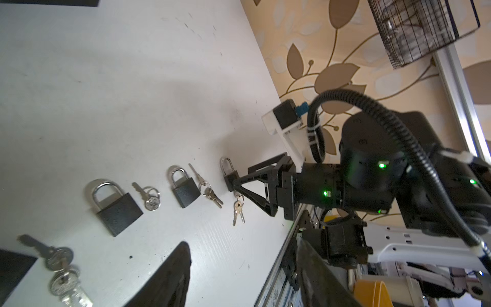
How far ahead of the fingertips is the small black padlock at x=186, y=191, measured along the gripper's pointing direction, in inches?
About 5.1 in.
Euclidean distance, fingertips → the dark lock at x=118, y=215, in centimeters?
About 15.1 cm.
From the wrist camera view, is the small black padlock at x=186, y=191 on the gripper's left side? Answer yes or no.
Yes.
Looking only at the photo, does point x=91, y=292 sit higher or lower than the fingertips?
Lower.
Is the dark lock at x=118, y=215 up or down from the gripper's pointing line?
Down.
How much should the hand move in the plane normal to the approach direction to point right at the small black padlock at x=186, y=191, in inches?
3.1 in left, then 2.5 in down.
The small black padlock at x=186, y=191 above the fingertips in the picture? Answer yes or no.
Yes.
